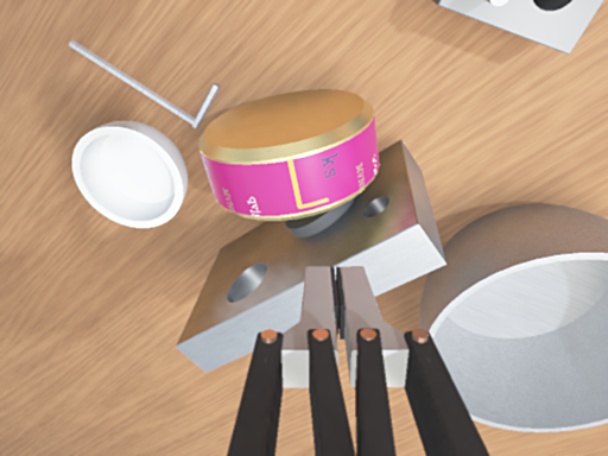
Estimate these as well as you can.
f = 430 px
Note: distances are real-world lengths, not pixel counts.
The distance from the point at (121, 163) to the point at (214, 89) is 8 cm.
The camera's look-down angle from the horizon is 56 deg.
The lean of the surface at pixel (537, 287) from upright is 90 deg.
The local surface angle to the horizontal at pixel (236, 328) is 0 deg.
